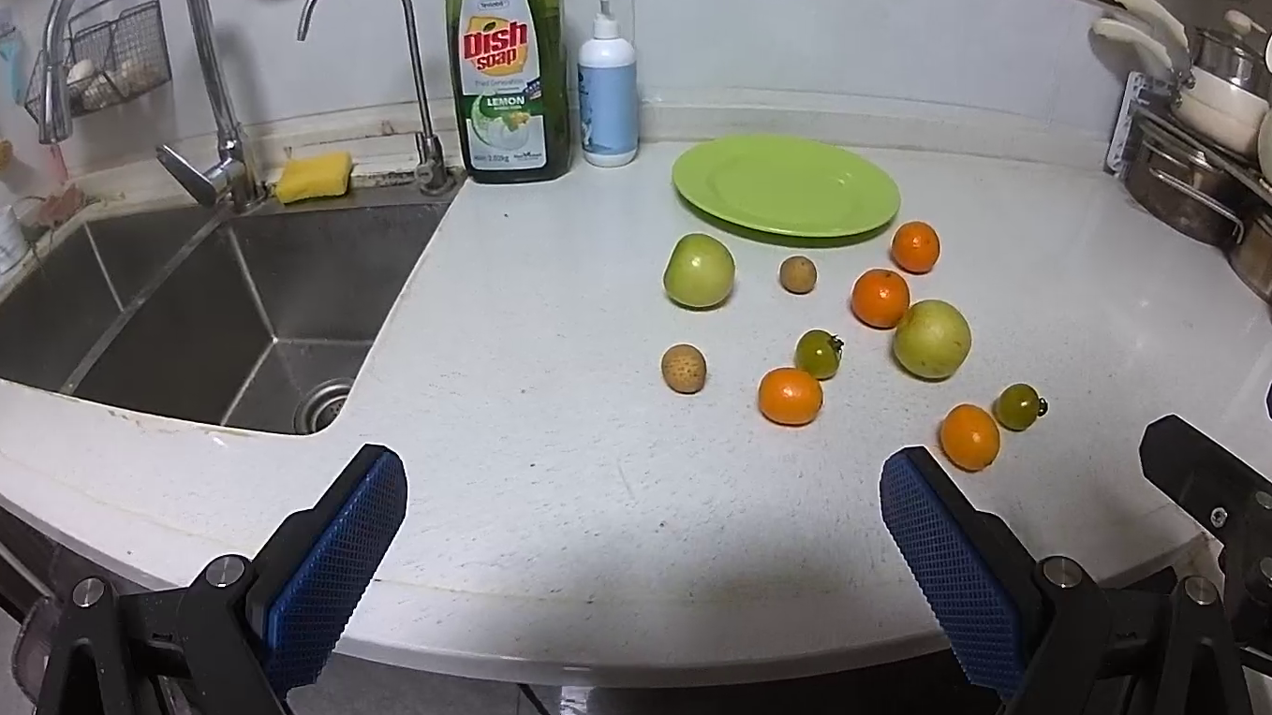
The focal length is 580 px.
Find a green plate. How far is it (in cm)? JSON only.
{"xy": [772, 185], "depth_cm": 55.5}
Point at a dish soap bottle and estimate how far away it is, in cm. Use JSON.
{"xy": [507, 63], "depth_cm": 49.7}
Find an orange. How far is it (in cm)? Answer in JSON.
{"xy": [881, 295], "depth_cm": 36.4}
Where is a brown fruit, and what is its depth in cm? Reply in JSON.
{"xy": [684, 367], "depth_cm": 32.4}
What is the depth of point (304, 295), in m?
0.647
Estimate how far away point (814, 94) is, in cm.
64.4
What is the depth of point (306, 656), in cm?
6.2
